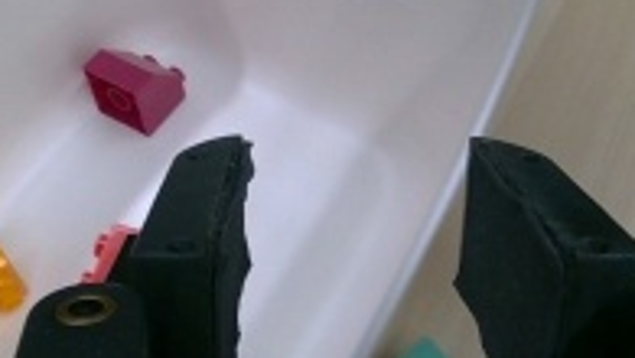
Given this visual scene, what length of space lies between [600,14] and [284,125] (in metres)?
0.199

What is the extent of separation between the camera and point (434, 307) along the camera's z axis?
30.5cm

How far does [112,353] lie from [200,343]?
0.014 meters

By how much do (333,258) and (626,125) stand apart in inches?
6.82

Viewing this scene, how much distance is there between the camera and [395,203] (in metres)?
0.318

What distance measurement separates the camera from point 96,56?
1.031 feet

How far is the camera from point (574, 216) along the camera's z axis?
0.071 meters

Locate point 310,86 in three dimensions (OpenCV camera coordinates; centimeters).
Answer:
(-0.3, -4.4, 33.6)

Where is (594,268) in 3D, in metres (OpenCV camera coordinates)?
(0.025, 0.008, 0.064)

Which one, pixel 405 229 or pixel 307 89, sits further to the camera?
pixel 307 89

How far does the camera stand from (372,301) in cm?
28.8

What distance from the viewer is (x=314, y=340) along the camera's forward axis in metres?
0.287

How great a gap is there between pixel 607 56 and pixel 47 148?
0.963 feet

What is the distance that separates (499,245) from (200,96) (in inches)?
11.01

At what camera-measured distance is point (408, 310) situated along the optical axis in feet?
0.996

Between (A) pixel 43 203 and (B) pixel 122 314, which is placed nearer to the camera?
(B) pixel 122 314

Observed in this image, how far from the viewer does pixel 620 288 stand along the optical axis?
65 millimetres

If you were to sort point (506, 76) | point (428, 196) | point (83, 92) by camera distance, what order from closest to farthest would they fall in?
point (506, 76)
point (428, 196)
point (83, 92)

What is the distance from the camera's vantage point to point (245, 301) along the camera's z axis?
0.965 ft

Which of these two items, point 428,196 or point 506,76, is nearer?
point 506,76

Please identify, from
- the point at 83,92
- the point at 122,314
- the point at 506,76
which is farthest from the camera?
the point at 83,92

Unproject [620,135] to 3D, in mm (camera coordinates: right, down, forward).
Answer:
(153, -22, 361)
